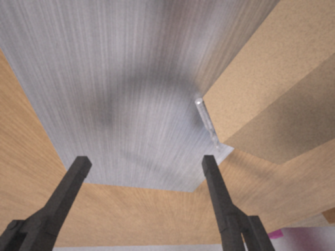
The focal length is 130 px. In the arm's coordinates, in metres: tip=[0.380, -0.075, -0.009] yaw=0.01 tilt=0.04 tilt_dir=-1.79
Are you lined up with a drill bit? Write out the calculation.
Drill bit: pixel (207, 121)
Where the gripper would land: (149, 140)
Gap right in the image: about 0.056 m
Gap up in the image: about 0.033 m
Image right, in the arm's axes = (cos(yaw), sin(yaw)) = (cos(0.01), sin(0.01)) = (1.000, 0.010)
Image up, in the arm's axes = (-sin(yaw), cos(yaw)) = (-0.010, 1.000)
Move = gap right * image right + gap up * image up = 0.056 * (1.000, 0.010) + 0.033 * (-0.010, 1.000) = (0.056, 0.034) m
Target = tip + move = (0.380, -0.075) + (0.056, 0.034) = (0.436, -0.041) m
Distance to move = sqrt(0.056^2 + 0.034^2) = 0.066 m
Lined up (within 0.02 m)? 0.066 >= 0.02, so no
